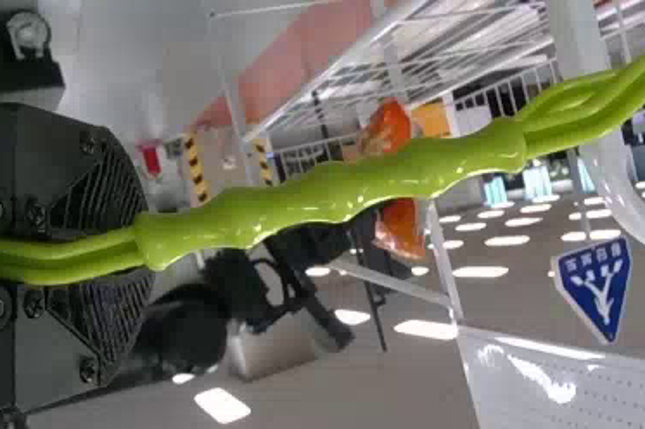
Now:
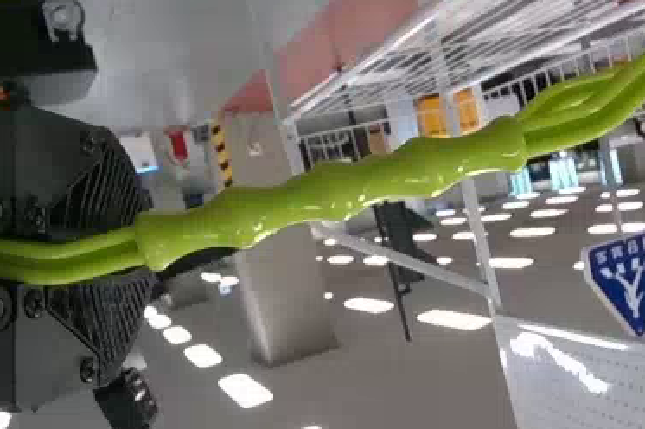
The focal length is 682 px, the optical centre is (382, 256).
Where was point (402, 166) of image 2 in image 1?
moved
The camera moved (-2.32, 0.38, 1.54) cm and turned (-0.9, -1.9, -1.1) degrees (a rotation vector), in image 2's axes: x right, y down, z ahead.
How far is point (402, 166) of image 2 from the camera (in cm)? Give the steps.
Same point in image 1: it moved, so can't triangulate
Depth by eye ≈ 16.4 cm
